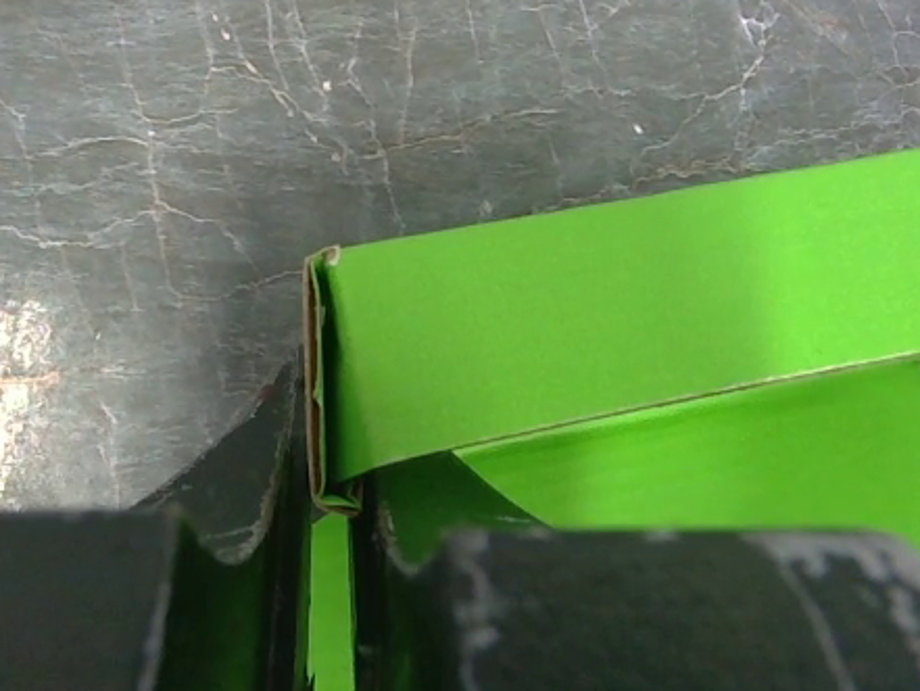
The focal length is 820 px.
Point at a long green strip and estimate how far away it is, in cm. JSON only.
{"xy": [489, 332], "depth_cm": 8.5}
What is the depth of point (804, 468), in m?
0.162
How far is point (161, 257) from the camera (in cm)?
15.7
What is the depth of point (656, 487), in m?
0.159
